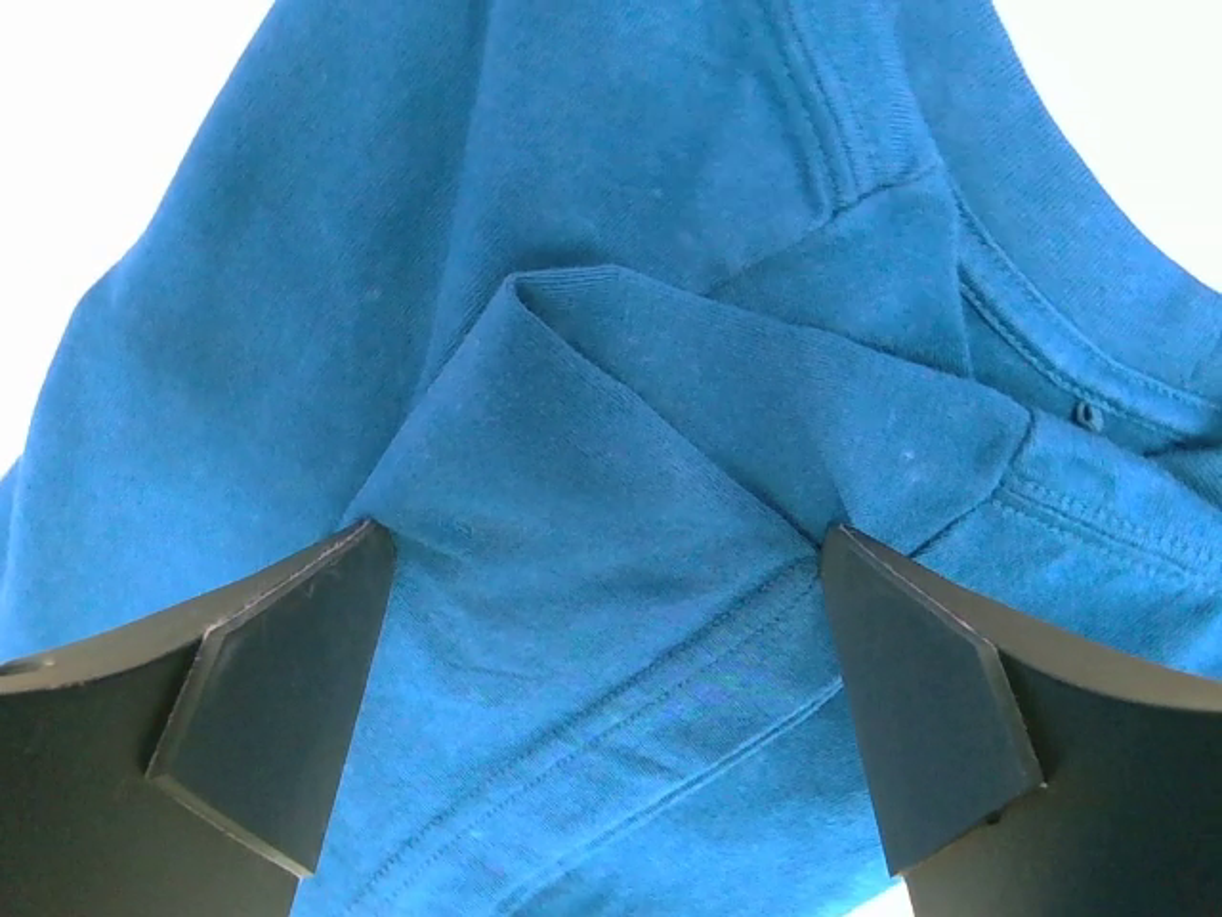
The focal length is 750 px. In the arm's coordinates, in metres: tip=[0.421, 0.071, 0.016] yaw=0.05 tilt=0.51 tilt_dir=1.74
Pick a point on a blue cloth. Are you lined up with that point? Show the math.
Blue cloth: pixel (608, 297)
Going straight down, the gripper lands at: (599, 547)
Offset right in the image ≈ 0.002 m
Offset up in the image ≈ 0.050 m
Image right, in the arm's axes = (cos(yaw), sin(yaw)) = (cos(0.05), sin(0.05)) = (0.999, 0.050)
Image up, in the arm's axes = (-sin(yaw), cos(yaw)) = (-0.050, 0.999)
Move = offset right · image right + offset up · image up = 0.002 · (0.999, 0.050) + 0.050 · (-0.050, 0.999) = (-0.001, 0.050) m
Goal = tip + move = (0.421, 0.071) + (-0.001, 0.050) = (0.420, 0.121) m
Distance to move = √((-0.001)² + 0.050²) = 0.050 m
Lined up (within 0.02 m)? 0.050 ≥ 0.02, so no
